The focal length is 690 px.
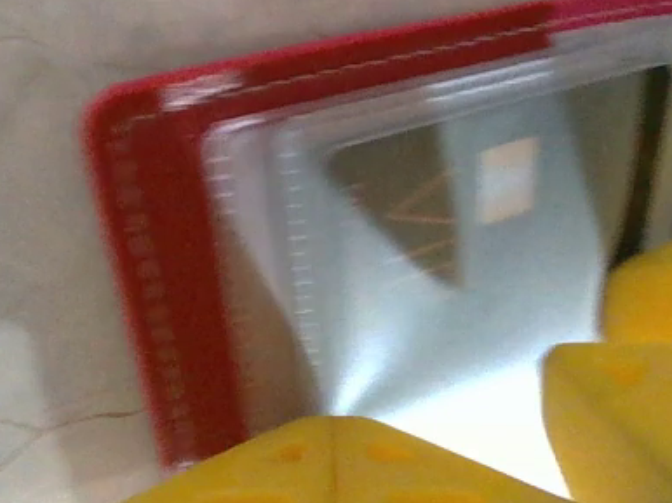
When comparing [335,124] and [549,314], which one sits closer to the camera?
[335,124]

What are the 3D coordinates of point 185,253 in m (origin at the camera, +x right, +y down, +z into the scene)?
(-0.017, 0.000, 0.079)

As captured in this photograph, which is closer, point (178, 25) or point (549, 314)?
point (178, 25)

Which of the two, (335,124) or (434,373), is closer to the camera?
(335,124)

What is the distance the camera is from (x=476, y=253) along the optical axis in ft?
0.310

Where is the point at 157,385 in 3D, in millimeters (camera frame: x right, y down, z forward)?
(-23, 17, 89)

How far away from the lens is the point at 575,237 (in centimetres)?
10.1

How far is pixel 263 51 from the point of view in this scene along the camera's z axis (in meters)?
0.075

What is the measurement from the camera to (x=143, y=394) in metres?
0.092

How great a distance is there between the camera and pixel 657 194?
105 mm

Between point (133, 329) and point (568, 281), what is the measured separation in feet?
0.209

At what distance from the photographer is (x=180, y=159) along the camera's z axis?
2.89 inches

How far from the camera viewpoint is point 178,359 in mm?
86

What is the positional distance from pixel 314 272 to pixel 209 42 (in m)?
0.030

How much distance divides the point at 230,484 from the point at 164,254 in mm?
26

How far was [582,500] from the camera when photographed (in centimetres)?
8.7

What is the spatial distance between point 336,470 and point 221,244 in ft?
0.092

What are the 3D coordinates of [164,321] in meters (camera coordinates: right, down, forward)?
(-0.021, 0.008, 0.083)

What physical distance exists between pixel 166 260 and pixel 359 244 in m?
0.023

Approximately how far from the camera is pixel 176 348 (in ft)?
0.280
